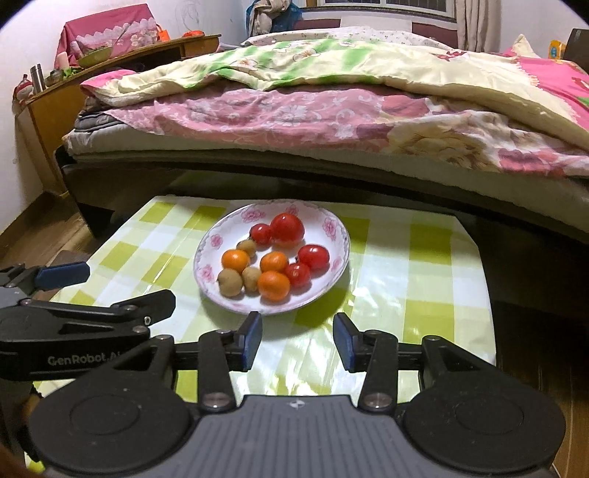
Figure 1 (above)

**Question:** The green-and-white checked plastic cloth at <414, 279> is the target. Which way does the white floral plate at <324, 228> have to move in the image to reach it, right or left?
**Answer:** right

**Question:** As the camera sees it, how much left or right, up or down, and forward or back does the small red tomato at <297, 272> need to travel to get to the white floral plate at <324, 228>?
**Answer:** right by 3.3 centimeters / up by 5.3 centimeters / forward by 5.9 centimeters

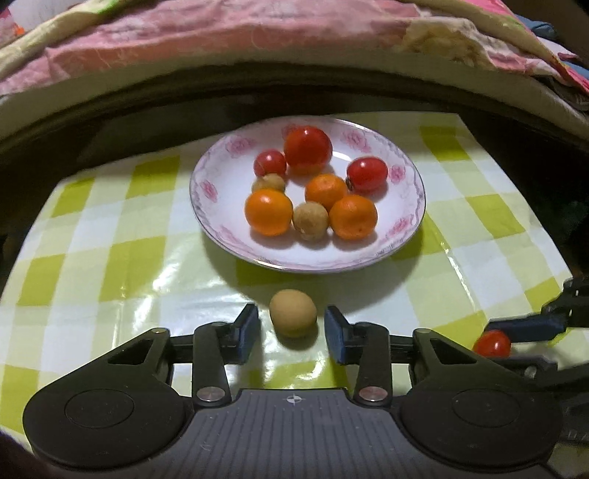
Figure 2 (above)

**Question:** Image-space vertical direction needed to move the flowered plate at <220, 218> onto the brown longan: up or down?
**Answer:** down

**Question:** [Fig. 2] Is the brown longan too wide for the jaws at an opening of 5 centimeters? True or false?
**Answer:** false

